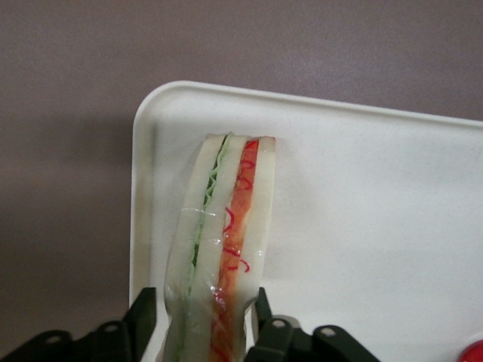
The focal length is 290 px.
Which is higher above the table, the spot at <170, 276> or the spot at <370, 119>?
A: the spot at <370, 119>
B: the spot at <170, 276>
B
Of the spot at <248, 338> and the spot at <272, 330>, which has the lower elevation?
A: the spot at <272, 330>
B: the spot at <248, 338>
B
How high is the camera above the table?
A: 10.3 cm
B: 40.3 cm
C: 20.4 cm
C
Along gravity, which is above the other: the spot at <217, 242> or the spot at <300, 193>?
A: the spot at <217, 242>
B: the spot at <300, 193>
A
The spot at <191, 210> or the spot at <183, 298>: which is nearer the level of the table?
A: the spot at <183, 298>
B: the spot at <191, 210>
B
